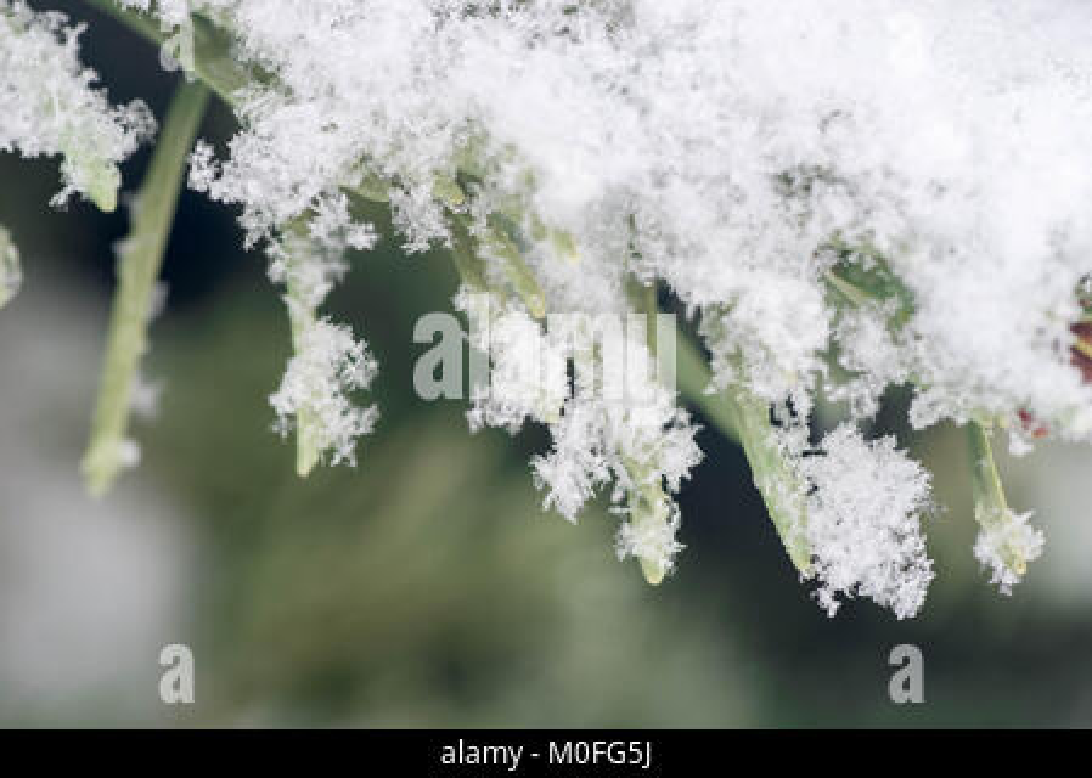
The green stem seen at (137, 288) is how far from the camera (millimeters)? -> About 51 mm
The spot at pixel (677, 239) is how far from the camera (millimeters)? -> About 56 mm
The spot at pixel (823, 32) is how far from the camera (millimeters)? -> About 58 mm
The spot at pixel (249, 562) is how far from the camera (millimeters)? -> About 73 mm
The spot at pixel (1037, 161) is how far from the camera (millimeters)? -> About 57 mm
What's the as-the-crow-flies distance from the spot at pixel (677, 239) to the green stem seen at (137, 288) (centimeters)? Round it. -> About 2 cm
